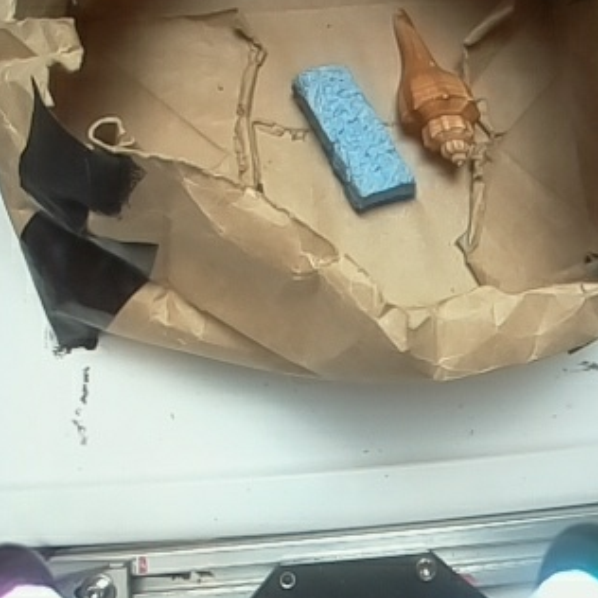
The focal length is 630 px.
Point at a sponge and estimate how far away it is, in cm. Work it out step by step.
Pixel: (352, 135)
Edges: (317, 66), (388, 202)
Size in the image = √((388 − 317)² + (202 − 66)²) = 153 px
Actual size ≈ 7.4 cm
Depth = focal length × actual size ÷ size in the image = 630 × 7.4 ÷ 153 = 30.5 cm
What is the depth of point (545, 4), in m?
0.29
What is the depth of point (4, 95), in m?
0.20
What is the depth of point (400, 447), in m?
0.30
